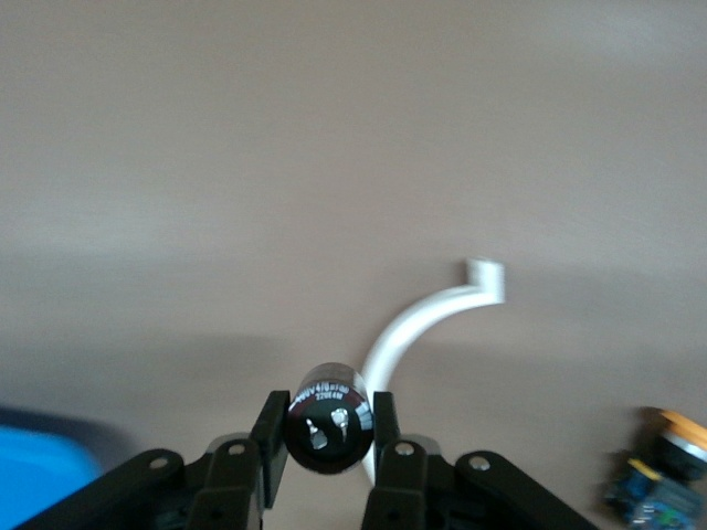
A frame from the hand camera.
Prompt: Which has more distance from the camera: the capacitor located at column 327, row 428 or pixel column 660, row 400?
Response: pixel column 660, row 400

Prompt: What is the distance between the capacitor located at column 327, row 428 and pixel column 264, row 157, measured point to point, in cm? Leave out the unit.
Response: 19

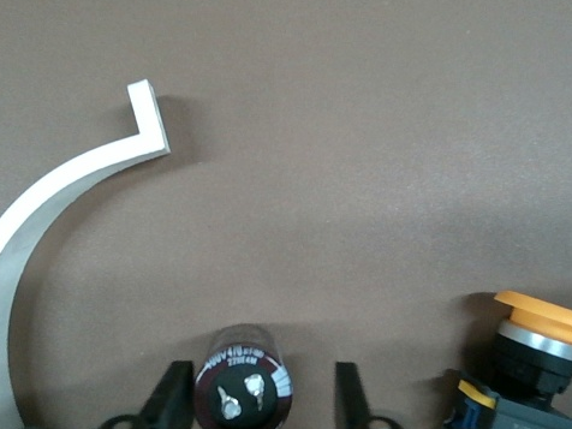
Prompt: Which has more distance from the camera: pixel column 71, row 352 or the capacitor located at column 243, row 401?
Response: pixel column 71, row 352

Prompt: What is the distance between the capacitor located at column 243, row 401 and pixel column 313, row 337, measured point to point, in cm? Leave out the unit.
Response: 6

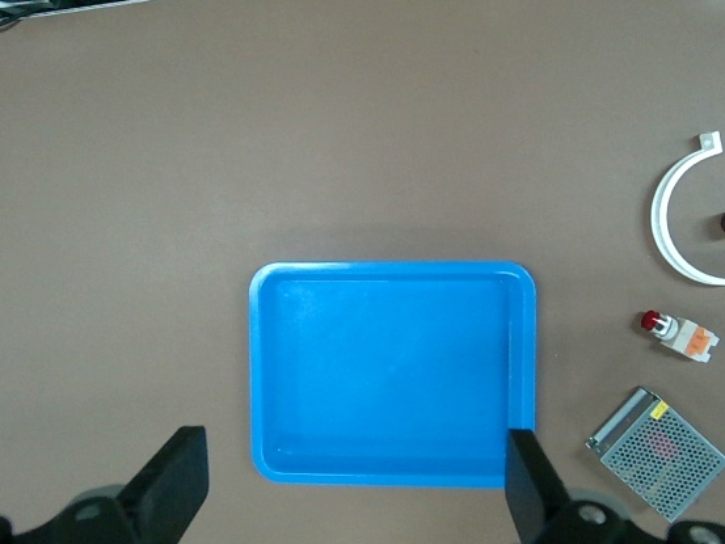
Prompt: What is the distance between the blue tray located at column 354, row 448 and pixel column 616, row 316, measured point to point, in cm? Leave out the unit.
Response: 36

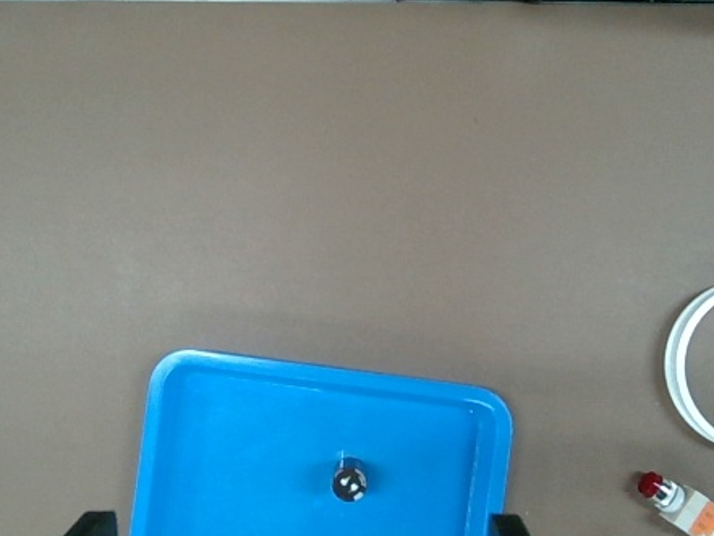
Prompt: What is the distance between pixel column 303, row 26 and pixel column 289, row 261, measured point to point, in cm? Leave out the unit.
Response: 23

